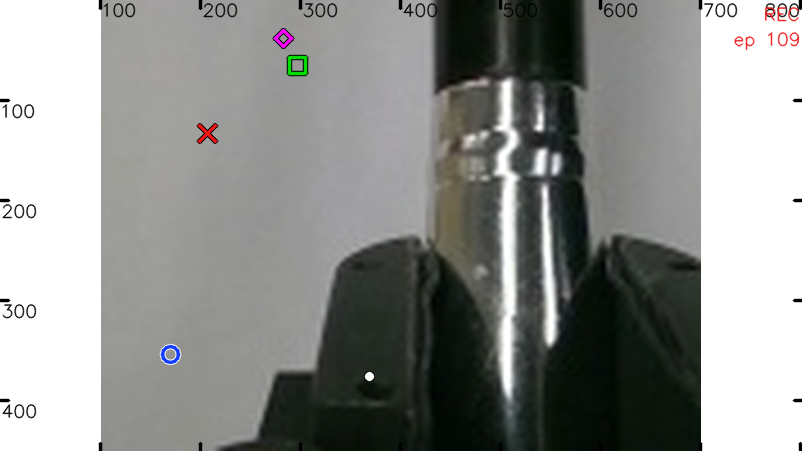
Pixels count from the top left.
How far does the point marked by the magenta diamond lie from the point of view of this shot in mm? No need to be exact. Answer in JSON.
{"value_mm": 183}
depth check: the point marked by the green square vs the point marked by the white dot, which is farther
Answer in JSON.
{"value": "point marked by the green square"}
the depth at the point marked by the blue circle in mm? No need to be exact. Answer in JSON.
{"value_mm": 174}
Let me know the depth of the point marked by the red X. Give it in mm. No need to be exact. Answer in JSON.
{"value_mm": 181}
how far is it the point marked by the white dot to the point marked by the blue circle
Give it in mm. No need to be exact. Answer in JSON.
{"value_mm": 109}
